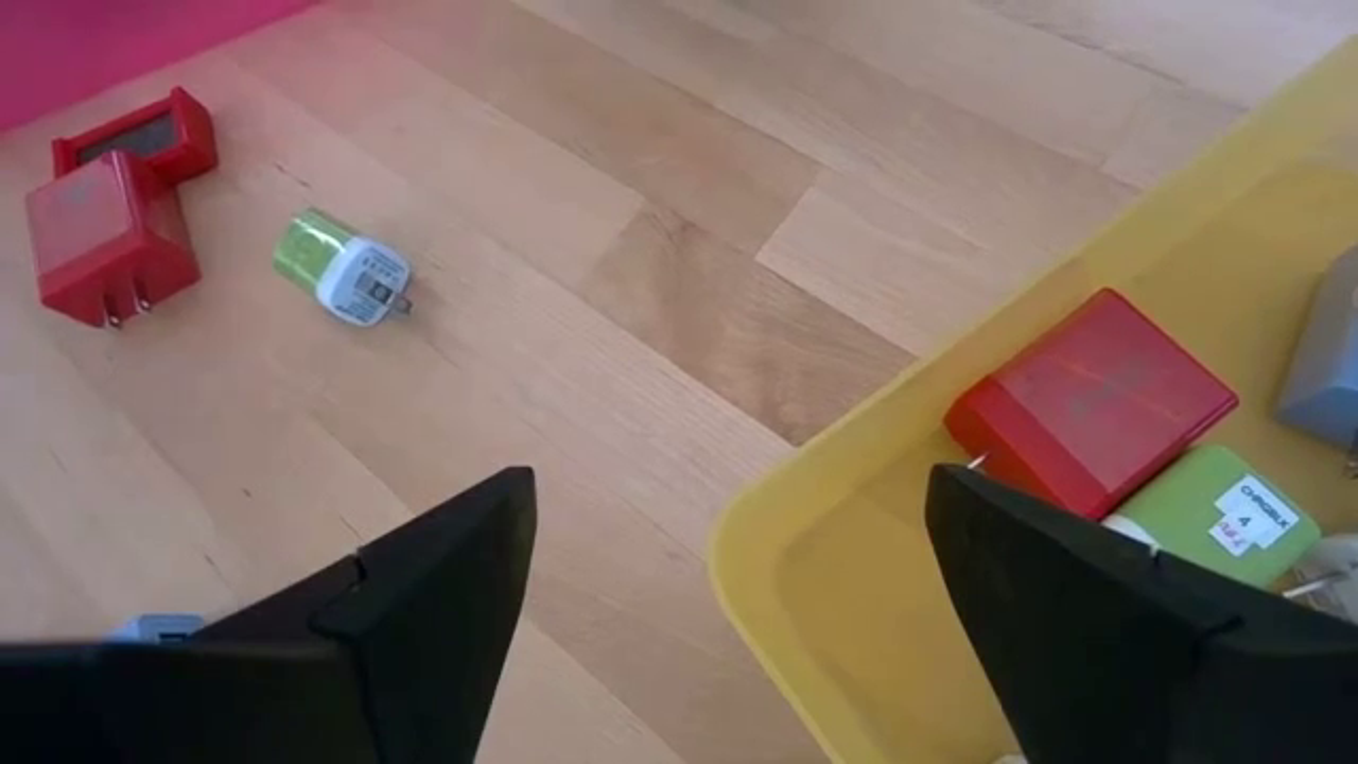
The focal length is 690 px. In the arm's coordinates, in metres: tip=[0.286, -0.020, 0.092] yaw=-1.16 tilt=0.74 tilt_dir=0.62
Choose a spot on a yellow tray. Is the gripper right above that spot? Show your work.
Yellow tray: at (1219, 251)
Where the gripper would land: (779, 568)
Gap right in the image ~ 0.145 m
Gap up in the image ~ 0.097 m
Image right, in the arm's axes = (cos(yaw), sin(yaw)) = (cos(-1.16), sin(-1.16)) = (0.399, -0.917)
Image up, in the arm's axes = (-sin(yaw), cos(yaw)) = (0.917, 0.399)
Move = gap right * image right + gap up * image up = 0.145 * (0.399, -0.917) + 0.097 * (0.917, 0.399) = (0.147, -0.094) m
New position = tip + move = (0.286, -0.020) + (0.147, -0.094) = (0.433, -0.114) m
Length of the move = sqrt(0.147**2 + (-0.094)**2) = 0.174 m
Lined up (within 0.02 m)? 0.174 >= 0.02, so no
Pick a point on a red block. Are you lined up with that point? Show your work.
Red block: at (1100, 402)
Where the gripper would land: (779, 568)
Gap right in the image ~ 0.088 m
Gap up in the image ~ 0.039 m
Image right, in the arm's axes = (cos(yaw), sin(yaw)) = (cos(-1.16), sin(-1.16)) = (0.399, -0.917)
Image up, in the arm's axes = (-sin(yaw), cos(yaw)) = (0.917, 0.399)
Move = gap right * image right + gap up * image up = 0.088 * (0.399, -0.917) + 0.039 * (0.917, 0.399) = (0.071, -0.065) m
New position = tip + move = (0.286, -0.020) + (0.071, -0.065) = (0.357, -0.085) m
Length of the move = sqrt(0.071**2 + (-0.065)**2) = 0.096 m
Lined up (within 0.02 m)? 0.096 >= 0.02, so no
